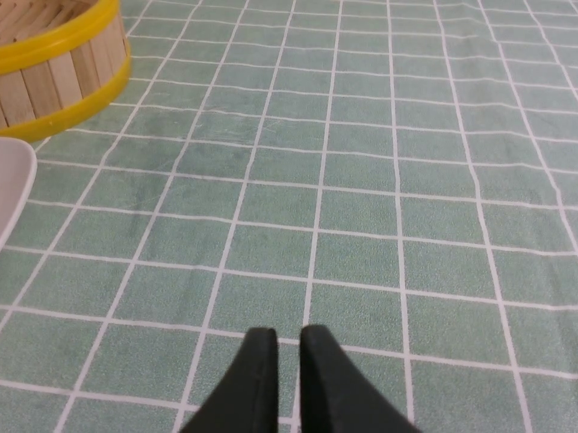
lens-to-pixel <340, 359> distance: 9.4 cm
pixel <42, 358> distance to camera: 23.5 cm
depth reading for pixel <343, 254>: 29.6 cm
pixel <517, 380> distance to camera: 24.5 cm
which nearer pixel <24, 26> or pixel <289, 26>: pixel <24, 26>
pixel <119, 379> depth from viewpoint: 23.1 cm
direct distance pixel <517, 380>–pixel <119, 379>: 17.3 cm
